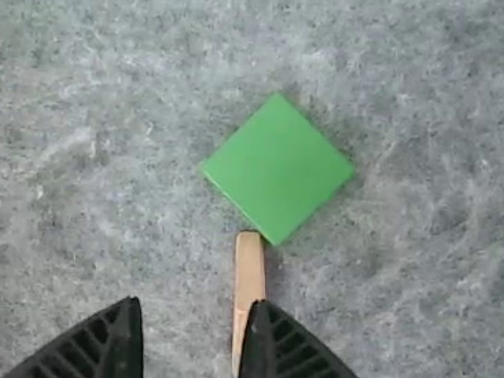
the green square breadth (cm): 3.6
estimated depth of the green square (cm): 19.8
